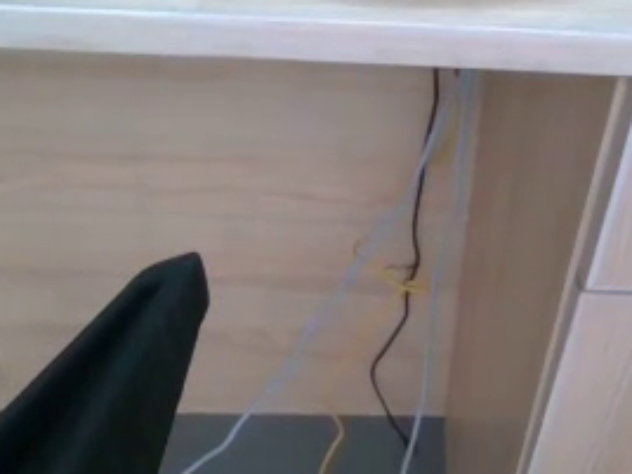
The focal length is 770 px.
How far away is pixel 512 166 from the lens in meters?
0.63

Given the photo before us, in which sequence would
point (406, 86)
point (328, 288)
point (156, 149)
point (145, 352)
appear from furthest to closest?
1. point (328, 288)
2. point (156, 149)
3. point (406, 86)
4. point (145, 352)

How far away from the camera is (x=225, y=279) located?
113.2 cm

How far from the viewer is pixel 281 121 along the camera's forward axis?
0.95 meters

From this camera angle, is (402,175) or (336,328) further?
(336,328)

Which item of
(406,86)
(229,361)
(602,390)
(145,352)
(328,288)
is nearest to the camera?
(145,352)

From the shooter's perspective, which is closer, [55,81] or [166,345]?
[166,345]

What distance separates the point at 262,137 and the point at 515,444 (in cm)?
53.1

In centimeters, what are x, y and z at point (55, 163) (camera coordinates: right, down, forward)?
(-31.2, -8.5, 103.3)

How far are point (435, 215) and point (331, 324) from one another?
0.26 m

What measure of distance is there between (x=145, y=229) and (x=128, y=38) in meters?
0.77

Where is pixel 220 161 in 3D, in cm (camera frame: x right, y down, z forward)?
(-11.2, -8.9, 100.0)

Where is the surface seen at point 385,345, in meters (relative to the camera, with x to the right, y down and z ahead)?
(0.106, 0.167, 1.188)

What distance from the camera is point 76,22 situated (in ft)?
1.12

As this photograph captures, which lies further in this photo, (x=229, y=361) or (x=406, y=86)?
(x=229, y=361)

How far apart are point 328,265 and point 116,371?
3.246 feet

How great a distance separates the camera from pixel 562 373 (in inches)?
18.25

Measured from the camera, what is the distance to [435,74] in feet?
2.88

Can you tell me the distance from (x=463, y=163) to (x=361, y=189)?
13.4cm

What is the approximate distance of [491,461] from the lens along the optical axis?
0.68 metres

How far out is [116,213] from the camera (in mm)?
1074

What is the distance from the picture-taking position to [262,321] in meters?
1.18

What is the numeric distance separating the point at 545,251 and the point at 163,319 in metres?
0.40
